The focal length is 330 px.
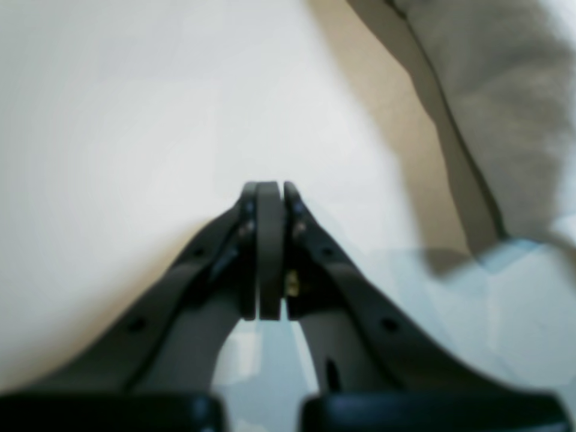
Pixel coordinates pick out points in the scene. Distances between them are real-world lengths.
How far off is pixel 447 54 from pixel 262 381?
0.482 ft

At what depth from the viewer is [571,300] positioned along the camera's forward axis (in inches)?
5.27

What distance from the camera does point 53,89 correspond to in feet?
0.448

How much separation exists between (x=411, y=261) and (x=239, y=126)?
0.294ft

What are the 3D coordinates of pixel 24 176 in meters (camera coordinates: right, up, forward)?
(-0.118, 0.018, 0.138)

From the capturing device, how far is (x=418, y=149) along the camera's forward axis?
0.439ft

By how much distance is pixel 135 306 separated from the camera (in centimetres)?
6.6

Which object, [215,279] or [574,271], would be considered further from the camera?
[574,271]

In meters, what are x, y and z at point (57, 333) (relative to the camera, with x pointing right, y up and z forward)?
(-0.104, -0.054, 0.140)

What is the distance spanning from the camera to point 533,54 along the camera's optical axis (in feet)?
0.326

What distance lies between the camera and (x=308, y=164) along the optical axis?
0.443ft

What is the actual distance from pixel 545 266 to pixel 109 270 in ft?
0.590

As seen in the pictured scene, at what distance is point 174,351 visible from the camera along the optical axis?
2.46 inches

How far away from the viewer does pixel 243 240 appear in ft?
0.309

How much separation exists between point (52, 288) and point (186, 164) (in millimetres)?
84

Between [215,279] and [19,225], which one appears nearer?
[215,279]

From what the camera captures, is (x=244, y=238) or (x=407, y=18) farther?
(x=407, y=18)

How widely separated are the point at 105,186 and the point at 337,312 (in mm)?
116

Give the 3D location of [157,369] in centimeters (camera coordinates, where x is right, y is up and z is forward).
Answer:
(-2.3, -2.7, 5.5)

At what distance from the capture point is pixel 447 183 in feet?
0.439

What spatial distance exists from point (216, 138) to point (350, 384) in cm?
10.5
